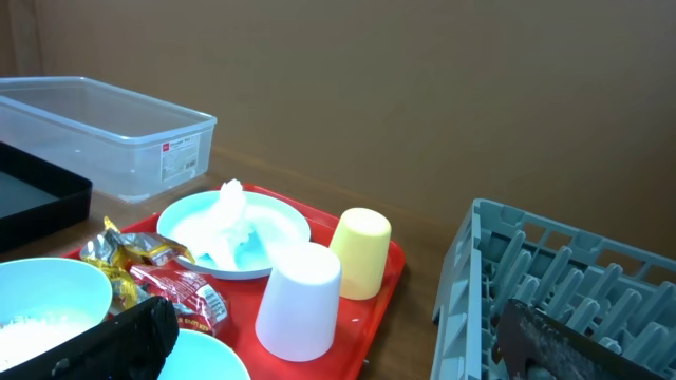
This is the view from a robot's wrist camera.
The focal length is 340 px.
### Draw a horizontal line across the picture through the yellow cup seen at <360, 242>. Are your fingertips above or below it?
below

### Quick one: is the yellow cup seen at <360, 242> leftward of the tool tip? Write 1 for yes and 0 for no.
0

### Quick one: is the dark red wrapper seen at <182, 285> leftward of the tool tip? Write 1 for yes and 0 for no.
1

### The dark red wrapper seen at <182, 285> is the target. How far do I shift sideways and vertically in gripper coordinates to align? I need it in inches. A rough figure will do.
left by 5 in; down by 5 in

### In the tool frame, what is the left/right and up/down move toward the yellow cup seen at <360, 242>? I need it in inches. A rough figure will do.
right by 1 in; down by 5 in

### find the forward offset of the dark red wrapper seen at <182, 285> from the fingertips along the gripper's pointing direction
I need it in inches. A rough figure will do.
6 in

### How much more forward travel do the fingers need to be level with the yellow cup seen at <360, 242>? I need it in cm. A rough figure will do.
22 cm

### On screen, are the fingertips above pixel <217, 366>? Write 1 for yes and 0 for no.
1

